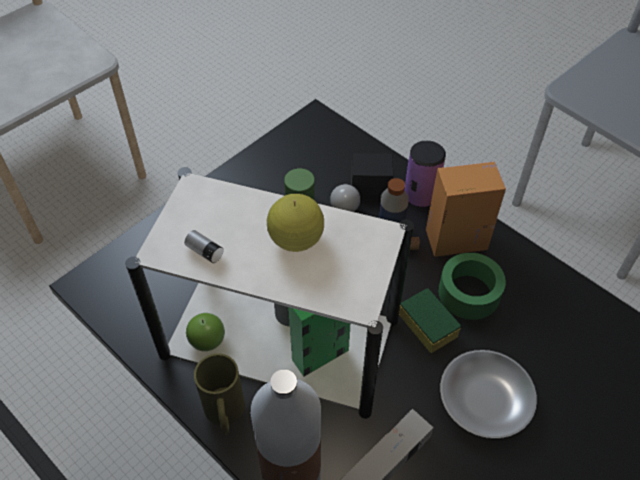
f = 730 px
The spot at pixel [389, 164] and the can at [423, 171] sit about 0.09 metres from each other.
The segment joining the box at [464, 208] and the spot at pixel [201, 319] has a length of 0.48 metres.
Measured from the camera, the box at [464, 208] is 1.24 metres away.
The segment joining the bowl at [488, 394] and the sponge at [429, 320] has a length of 0.15 metres.
